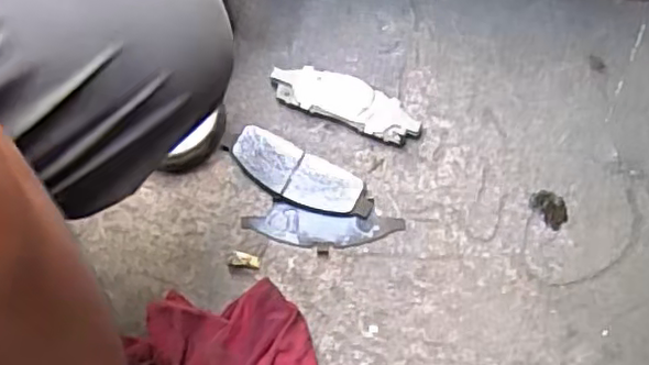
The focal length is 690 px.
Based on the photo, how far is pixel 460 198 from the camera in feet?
2.084

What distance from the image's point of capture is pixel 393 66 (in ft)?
2.216

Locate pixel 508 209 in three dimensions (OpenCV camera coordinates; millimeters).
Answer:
(170, 25, 632)

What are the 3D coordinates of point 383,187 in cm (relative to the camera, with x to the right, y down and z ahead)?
(5.5, 0.5, 63.7)

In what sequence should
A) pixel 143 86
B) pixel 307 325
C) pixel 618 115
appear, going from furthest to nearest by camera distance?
pixel 618 115
pixel 307 325
pixel 143 86

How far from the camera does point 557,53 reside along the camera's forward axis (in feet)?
2.242

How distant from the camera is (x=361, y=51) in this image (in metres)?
0.681

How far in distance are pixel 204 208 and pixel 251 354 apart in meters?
0.154

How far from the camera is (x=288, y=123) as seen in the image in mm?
659

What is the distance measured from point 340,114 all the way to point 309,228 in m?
0.113

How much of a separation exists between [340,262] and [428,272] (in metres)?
0.079

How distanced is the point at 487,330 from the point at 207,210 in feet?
0.893

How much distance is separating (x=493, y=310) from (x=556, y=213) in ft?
0.362

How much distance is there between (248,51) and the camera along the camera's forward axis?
2.263 feet

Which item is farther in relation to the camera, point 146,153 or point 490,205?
point 490,205

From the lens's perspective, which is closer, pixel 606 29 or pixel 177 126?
pixel 177 126

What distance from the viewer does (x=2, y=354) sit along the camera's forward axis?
32.5 cm

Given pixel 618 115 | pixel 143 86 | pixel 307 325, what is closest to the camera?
pixel 143 86

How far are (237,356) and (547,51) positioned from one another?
0.420 m

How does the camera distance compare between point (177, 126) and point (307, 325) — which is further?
point (307, 325)

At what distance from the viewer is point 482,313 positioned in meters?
0.600

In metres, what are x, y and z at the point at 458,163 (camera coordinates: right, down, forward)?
(0.126, -0.018, 0.645)

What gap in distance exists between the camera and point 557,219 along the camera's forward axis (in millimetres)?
630
